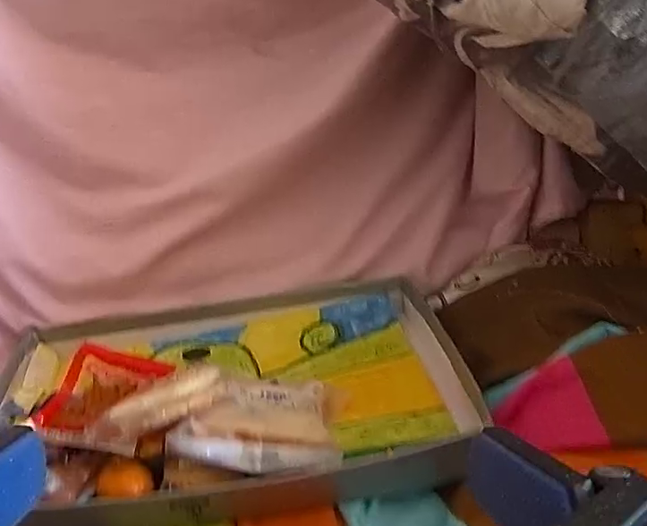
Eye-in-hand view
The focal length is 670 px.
The scene depth at the red packet at pixel (95, 381) is 47.6 centimeters.
The scene depth at the small orange at pixel (126, 479) is 37.8 centimeters.
Of the shallow grey tray at pixel (251, 502) and the spot at (200, 130), the one sitting further away is the spot at (200, 130).
